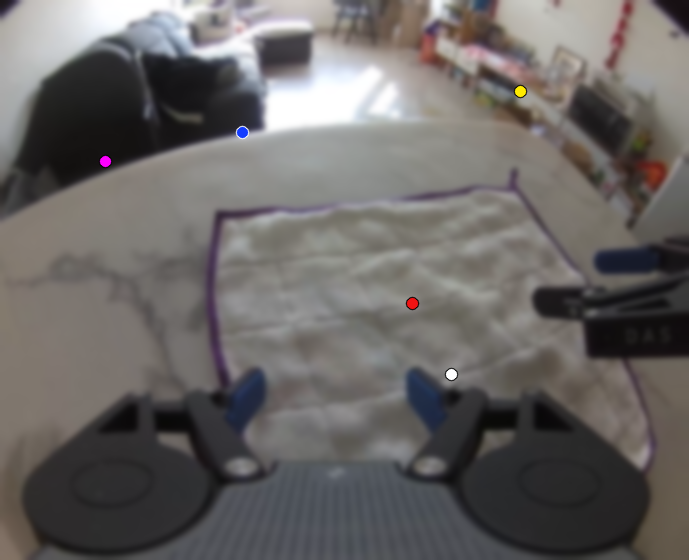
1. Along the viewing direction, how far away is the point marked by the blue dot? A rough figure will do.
Around 907 mm.
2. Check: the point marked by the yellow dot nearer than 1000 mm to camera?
Nope.
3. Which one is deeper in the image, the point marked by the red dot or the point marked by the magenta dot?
The point marked by the magenta dot.
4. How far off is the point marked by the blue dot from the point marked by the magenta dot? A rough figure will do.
Around 457 mm.
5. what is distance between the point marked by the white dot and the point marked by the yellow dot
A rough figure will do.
Around 2563 mm.
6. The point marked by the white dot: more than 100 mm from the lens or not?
Yep.
